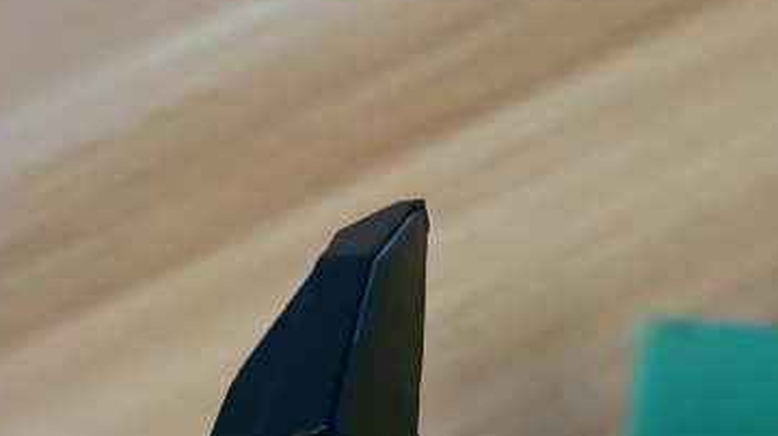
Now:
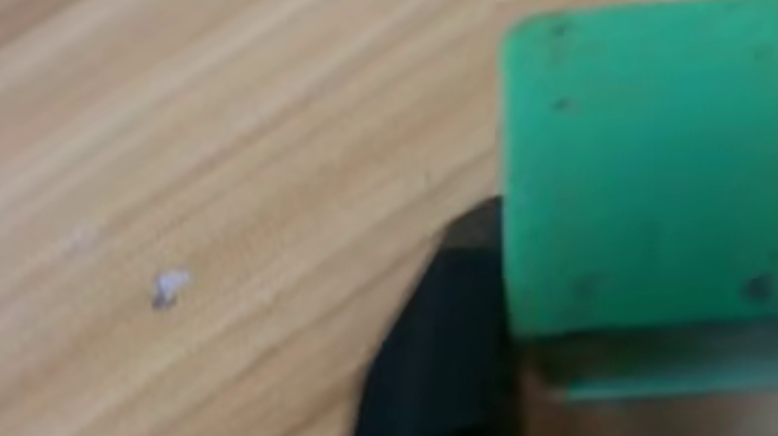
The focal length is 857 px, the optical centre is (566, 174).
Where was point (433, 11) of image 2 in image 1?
[552, 255]
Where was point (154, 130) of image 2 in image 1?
hidden
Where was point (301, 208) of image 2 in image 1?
[441, 393]
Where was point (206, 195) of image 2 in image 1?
hidden
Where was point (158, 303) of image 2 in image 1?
out of view
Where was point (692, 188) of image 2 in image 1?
out of view
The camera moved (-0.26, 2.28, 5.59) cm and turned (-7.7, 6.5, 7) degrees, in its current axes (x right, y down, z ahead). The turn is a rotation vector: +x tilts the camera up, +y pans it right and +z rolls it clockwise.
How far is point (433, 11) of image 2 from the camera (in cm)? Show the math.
Same point in image 1: (552, 255)
Lens distortion: small
Corrected for the turn = (552, 255) rotated by (7.7, -6.5, -7) degrees = (457, 147)
Shift in y = 147 − 11 = 136 px
Pixels from centre = 147 − 174 = -27 px
Depth = (focal length × move down − pixels from centre × move ahead) ÷ shift = (857 × 2.28 − (-27) × 5.59) ÷ 136 = (1953.96 − (-150.93)) ÷ 136 = 2104.89 ÷ 136 = 15.5 cm
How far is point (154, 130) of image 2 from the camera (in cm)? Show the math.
Same point in image 1: hidden, so can't triangulate
Estimated depth ≈ 15.0 cm
